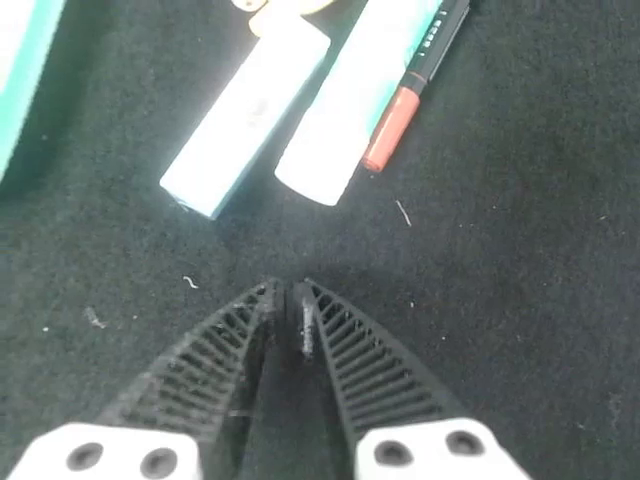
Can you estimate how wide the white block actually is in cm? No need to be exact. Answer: about 2 centimetres
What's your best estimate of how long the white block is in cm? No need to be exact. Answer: about 6 centimetres
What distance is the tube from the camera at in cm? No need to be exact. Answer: about 13 centimetres
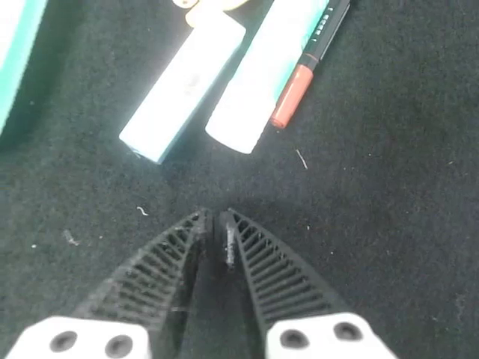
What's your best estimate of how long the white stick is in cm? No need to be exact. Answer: about 6 centimetres
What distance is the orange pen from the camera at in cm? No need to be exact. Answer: about 14 centimetres
